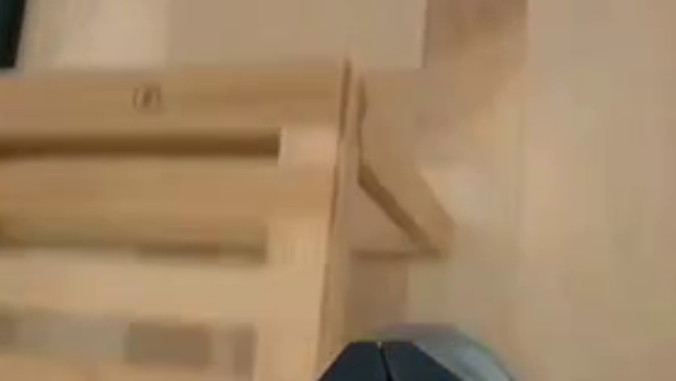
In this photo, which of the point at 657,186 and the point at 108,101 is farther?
the point at 657,186

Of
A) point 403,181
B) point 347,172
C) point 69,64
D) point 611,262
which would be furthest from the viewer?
point 69,64

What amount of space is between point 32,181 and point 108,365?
0.059 metres

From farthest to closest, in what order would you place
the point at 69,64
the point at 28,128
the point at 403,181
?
the point at 69,64 > the point at 403,181 > the point at 28,128

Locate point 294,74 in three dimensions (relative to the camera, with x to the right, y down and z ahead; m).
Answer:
(-0.012, -0.030, 0.208)

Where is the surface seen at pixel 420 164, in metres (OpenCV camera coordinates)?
(0.037, -0.011, 0.368)

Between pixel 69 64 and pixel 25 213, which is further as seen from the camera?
pixel 69 64

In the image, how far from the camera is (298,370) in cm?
18.5

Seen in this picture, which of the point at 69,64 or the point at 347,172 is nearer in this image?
the point at 347,172

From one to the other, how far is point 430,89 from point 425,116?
13 mm

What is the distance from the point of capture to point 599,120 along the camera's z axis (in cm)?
34.9

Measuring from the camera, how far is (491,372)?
11.93 inches

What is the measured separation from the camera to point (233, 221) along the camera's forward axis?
0.660ft

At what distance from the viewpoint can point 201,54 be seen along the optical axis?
421 millimetres

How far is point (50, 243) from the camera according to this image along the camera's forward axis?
226 mm

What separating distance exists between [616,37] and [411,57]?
0.301ft

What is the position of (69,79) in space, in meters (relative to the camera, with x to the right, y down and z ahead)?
(-0.078, -0.032, 0.229)

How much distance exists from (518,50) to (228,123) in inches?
7.89

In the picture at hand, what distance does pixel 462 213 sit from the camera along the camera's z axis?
356mm

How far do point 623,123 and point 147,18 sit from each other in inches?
10.00

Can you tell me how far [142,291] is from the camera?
0.202 m

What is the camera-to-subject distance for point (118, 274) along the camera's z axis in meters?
0.205
